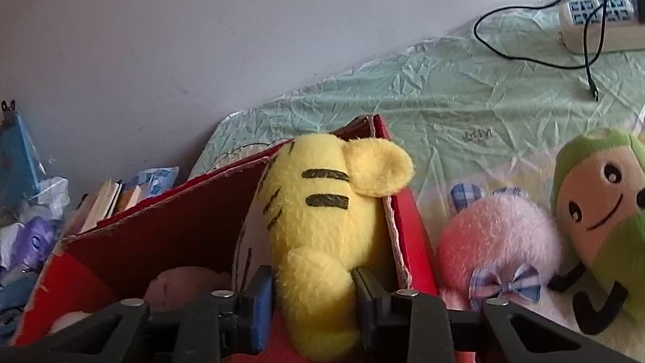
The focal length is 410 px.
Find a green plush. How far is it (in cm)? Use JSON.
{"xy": [615, 206], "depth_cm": 18.0}
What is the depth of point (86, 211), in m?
0.591
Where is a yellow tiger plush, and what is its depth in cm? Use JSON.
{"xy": [323, 186], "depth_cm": 15.5}
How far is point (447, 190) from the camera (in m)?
0.344
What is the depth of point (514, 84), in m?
0.405
